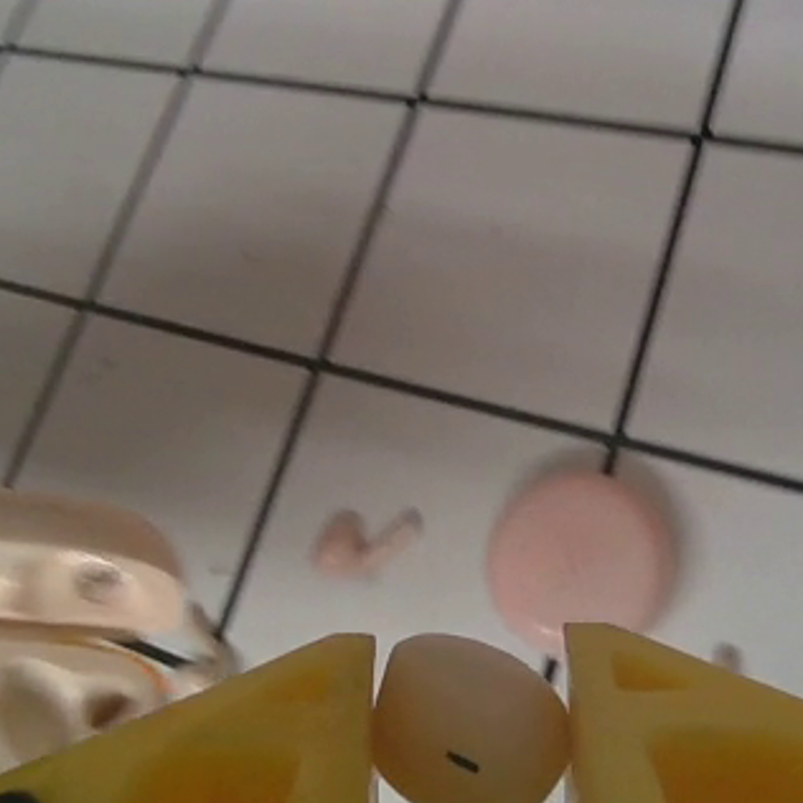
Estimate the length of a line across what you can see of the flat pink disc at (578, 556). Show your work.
Real size: about 5.0 cm
Edges: (489, 581), (673, 531)
Size in pixels = sqrt((673 - 489)^2 + (581 - 531)^2) = 191 px
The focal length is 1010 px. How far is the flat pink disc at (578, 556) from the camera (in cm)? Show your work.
Distance = focal length * real size / size in pixels = 1010 * 5.0 / 191 = 26.4 cm
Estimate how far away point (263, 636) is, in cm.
29.8
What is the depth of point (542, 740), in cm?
8.4
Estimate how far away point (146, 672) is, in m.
0.151
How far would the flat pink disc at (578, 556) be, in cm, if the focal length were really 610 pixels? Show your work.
Distance = focal length * real size / size in pixels = 610 * 5.0 / 191 = 16.0 cm
